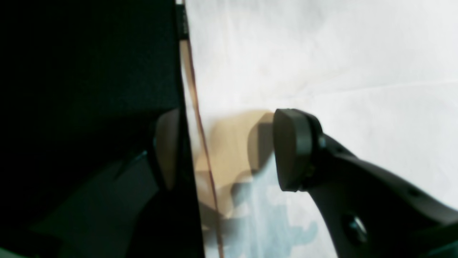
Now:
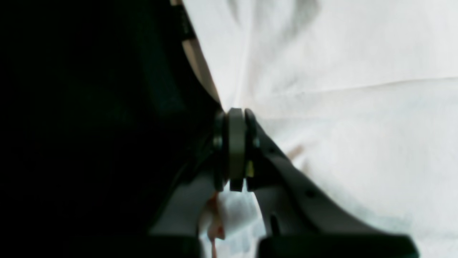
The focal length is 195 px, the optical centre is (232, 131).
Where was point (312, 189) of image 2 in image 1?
on the gripper
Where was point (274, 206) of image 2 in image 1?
on the gripper
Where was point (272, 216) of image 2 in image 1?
on the gripper
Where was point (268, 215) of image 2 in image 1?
on the gripper
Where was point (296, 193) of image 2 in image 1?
on the gripper
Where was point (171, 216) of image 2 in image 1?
on the gripper
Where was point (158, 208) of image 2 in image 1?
on the gripper
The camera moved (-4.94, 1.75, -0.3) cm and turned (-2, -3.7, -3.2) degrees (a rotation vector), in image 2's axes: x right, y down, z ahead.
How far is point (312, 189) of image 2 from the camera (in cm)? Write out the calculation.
In image 1: it moves with the camera, so can't triangulate
Depth by eye ~ 6.6 cm
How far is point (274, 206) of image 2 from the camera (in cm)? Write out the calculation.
In image 1: it moves with the camera, so can't triangulate
Depth by eye ~ 7.7 cm
